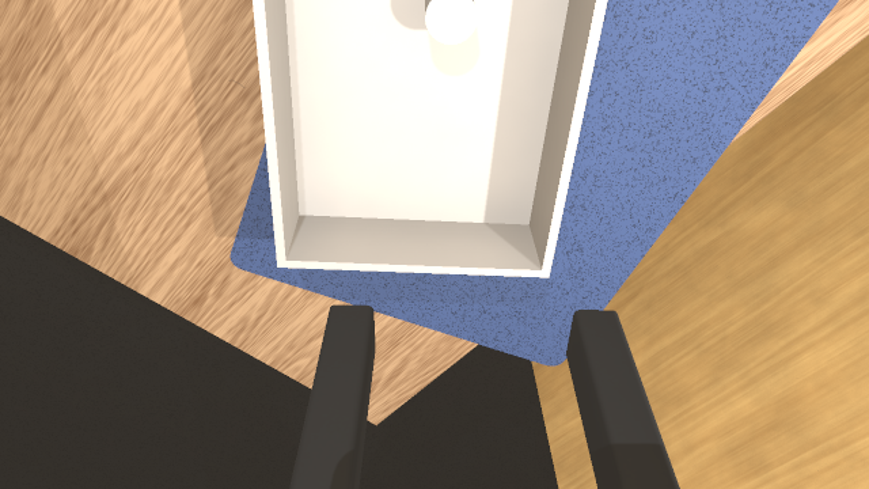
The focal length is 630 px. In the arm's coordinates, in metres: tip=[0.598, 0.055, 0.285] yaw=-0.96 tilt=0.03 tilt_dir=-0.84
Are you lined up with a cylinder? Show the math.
Cylinder: at (451, 19)
Spot straight below the gripper: (438, 26)
Error right in the picture ~ 0.007 m
Error up in the picture ~ 0.003 m
Picture right, in the arm's axes = (cos(yaw), sin(yaw)) = (cos(-0.96), sin(-0.96)) = (0.574, -0.819)
Picture up, in the arm's axes = (-sin(yaw), cos(yaw)) = (0.819, 0.574)
Move = error right * picture right + error up * picture up = 0.007 * (0.574, -0.819) + 0.003 * (0.819, 0.574) = (0.006, -0.004) m
Target = tip + move = (0.598, 0.055) + (0.006, -0.004) = (0.604, 0.051) m
Length of the move = sqrt(0.006**2 + (-0.004)**2) = 0.007 m
Lined up (within 0.02 m)? 0.007 < 0.02, so yes
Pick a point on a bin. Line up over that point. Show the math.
Bin: at (422, 132)
Spot straight below the gripper: (438, 26)
Error right in the picture ~ -0.008 m
Error up in the picture ~ -0.077 m
Picture right, in the arm's axes = (cos(yaw), sin(yaw)) = (cos(-0.96), sin(-0.96)) = (0.574, -0.819)
Picture up, in the arm's axes = (-sin(yaw), cos(yaw)) = (0.819, 0.574)
Move = error right * picture right + error up * picture up = -0.008 * (0.574, -0.819) + (-0.077) * (0.819, 0.574) = (-0.068, -0.038) m
Target = tip + move = (0.598, 0.055) + (-0.068, -0.038) = (0.530, 0.017) m
Length of the move = sqrt((-0.068)**2 + (-0.038)**2) = 0.078 m
Lined up to begin with (within 0.02 m)? 0.078 >= 0.02, so no
